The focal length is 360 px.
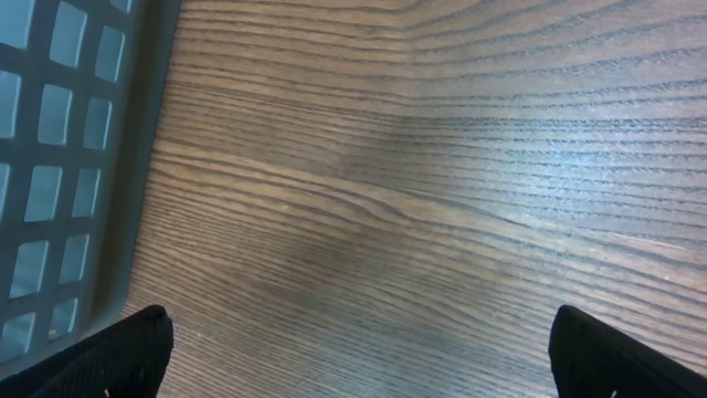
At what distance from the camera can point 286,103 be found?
214mm

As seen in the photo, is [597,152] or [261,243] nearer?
[597,152]

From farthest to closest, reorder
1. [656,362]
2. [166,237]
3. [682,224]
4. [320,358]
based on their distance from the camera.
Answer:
1. [166,237]
2. [320,358]
3. [682,224]
4. [656,362]

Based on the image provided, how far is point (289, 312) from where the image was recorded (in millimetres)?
214

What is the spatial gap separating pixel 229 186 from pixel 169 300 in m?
0.09

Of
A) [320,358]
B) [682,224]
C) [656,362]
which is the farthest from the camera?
[320,358]

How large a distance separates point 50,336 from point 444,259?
0.681ft

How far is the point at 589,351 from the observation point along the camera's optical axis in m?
0.08

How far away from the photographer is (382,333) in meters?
0.20

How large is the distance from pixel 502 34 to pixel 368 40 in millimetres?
71

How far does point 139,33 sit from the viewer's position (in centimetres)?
19.7

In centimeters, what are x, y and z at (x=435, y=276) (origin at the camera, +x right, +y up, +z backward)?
(4.3, -4.1, -19.2)

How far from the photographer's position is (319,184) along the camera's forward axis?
208mm

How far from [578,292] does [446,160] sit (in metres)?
0.09

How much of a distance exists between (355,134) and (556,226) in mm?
114

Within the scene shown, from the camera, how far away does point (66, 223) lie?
0.18 meters

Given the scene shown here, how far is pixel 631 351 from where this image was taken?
0.227 ft

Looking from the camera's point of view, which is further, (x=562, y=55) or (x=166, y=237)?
(x=166, y=237)

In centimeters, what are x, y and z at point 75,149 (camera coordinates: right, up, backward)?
(-13.5, 2.4, -17.2)

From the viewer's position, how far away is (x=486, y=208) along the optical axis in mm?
185

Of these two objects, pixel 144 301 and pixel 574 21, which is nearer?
pixel 574 21

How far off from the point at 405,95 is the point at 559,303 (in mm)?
132

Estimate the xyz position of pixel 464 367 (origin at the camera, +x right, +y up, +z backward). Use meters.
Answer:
(0.058, -0.089, -0.188)
